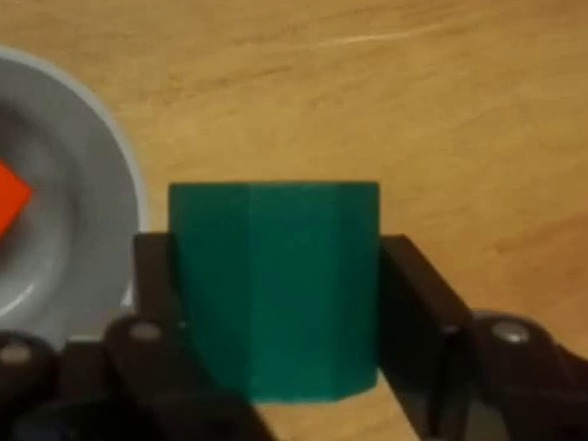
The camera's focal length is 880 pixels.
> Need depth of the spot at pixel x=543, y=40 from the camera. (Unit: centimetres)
Its depth is about 34.6 cm.
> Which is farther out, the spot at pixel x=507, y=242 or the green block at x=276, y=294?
The more distant is the spot at pixel x=507, y=242.
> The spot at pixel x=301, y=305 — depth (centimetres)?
I'd estimate 15.8 cm.
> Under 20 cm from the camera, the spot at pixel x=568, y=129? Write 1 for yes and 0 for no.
0
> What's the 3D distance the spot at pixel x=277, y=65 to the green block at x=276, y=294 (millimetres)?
155 mm or so.
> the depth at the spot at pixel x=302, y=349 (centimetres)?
I'd say 15.9 cm.
